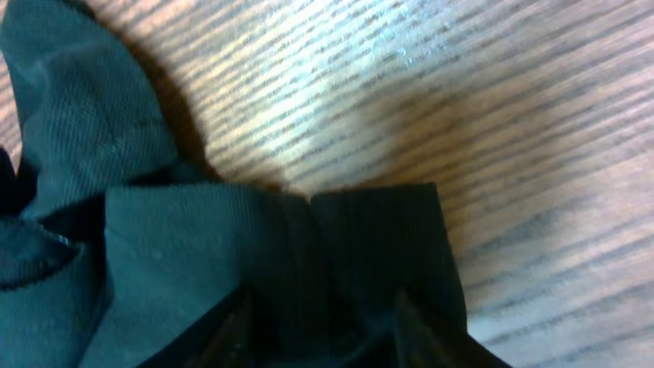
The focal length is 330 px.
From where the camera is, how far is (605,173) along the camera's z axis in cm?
8.1

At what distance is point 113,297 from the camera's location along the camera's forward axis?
0.319 feet

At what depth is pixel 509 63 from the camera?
0.269 ft

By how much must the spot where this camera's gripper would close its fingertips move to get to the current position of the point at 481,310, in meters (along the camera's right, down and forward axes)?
(0.046, 0.002, 0.000)

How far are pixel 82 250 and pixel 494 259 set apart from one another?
116 mm

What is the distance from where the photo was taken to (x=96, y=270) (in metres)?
0.097

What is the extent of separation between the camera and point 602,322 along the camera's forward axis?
0.088 meters

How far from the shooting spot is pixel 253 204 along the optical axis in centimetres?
8.7

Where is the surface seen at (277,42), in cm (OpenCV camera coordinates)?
(-1.3, -4.0, 9.4)

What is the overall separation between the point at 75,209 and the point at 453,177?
0.334ft

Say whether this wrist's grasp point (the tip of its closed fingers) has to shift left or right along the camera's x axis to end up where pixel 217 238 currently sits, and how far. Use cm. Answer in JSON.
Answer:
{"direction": "left", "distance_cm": 2.8}

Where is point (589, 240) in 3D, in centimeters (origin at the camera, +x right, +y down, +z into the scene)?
(6.9, 1.5, 8.5)

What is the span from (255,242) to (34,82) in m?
0.074

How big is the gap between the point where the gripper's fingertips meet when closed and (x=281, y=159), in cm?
4.4

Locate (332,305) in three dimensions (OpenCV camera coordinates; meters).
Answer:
(0.002, 0.033, 0.089)

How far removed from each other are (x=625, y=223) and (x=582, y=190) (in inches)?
0.51

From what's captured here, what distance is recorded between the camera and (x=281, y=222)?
0.291 feet

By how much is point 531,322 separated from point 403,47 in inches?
3.31

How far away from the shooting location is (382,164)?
0.308ft

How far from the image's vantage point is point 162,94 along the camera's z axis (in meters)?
0.106
